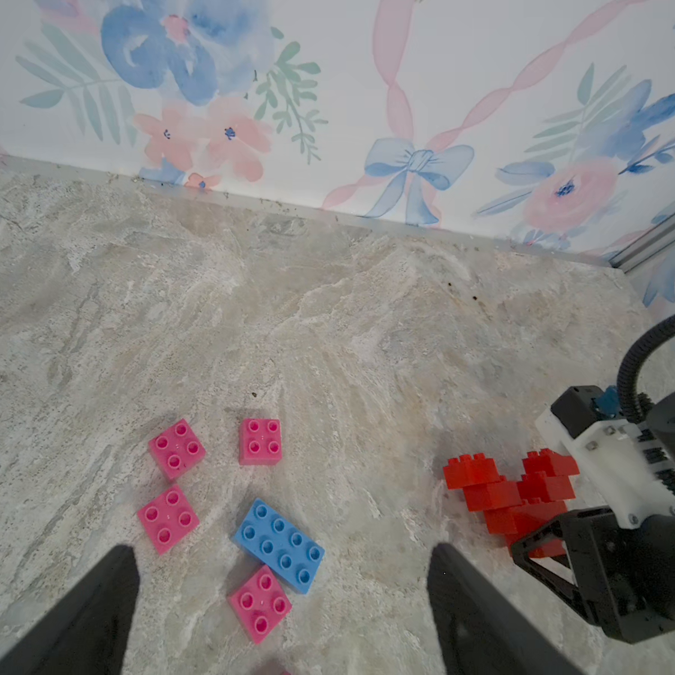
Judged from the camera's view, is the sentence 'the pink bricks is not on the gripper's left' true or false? False
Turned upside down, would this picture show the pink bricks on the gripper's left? No
